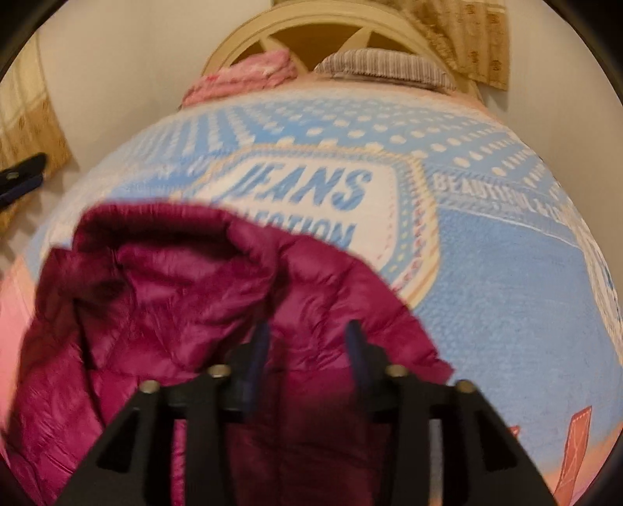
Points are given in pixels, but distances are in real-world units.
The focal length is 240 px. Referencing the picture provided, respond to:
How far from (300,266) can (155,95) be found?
2283 millimetres

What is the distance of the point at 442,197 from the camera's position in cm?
23.0

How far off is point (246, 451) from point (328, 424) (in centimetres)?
4.0

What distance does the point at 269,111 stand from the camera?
0.51m

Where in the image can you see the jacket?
[203, 311]

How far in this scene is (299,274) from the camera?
0.502 feet

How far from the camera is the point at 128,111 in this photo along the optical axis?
119.1cm

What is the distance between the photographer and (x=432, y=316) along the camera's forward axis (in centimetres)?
15.1

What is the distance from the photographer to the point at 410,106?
1.610 feet

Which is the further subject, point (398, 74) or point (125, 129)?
point (125, 129)

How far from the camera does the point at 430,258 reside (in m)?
0.18

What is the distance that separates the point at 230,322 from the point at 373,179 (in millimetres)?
222

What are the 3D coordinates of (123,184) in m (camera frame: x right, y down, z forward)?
(-0.377, -0.172, 0.372)

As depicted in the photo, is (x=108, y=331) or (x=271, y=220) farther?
(x=271, y=220)

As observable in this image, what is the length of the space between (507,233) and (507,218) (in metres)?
0.03

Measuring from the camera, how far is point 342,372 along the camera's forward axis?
4.36 inches

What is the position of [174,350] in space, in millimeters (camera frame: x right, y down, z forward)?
(-79, 50, 124)

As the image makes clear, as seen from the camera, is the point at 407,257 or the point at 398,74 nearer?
the point at 407,257

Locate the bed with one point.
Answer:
(506, 292)
